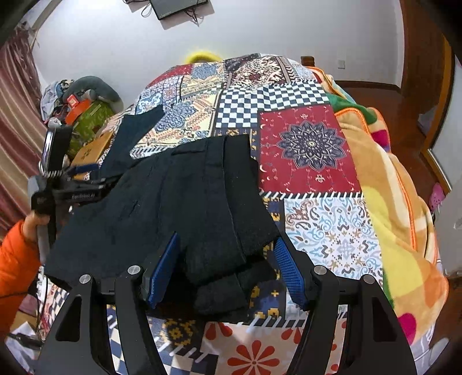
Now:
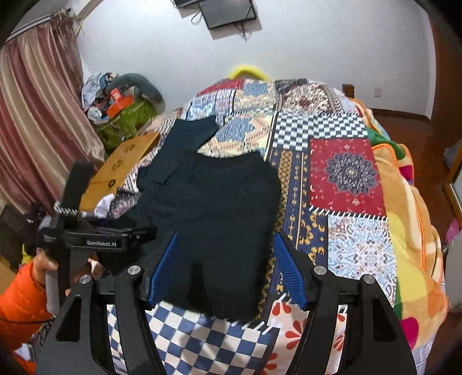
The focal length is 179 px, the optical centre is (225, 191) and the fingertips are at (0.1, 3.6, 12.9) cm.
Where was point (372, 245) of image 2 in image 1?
[346, 231]
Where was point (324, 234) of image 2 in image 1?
[280, 224]
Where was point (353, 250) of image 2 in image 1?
[321, 240]
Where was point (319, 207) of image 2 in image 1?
[272, 191]
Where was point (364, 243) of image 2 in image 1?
[335, 229]
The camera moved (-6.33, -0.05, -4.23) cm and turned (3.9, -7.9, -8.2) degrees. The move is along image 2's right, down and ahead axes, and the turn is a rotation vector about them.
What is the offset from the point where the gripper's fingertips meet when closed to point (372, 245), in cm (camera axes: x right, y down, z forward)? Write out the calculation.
Match in image 1: (346, 231)
Lens distortion: too large to triangulate
Depth by eye: about 19.1 cm
Right of the camera: about 22.1 cm
Down from the camera: about 8.0 cm
From the fingertips = (right, down, depth) - fingertips = (22.1, 8.0, 19.1) - (0.1, 3.6, 12.9) = (22.0, 4.4, 6.2) cm
Between the fingers? no
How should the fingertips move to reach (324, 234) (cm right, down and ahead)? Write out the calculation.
Match in image 1: (280, 224)
Lens distortion: too large to triangulate
Depth by eye: about 23.1 cm
Right of the camera: about 14.8 cm
Down from the camera: about 6.3 cm
From the fingertips = (right, down, depth) - fingertips = (14.8, 6.3, 23.1) - (0.1, 3.6, 12.9) = (14.7, 2.7, 10.2) cm
Between the fingers? no
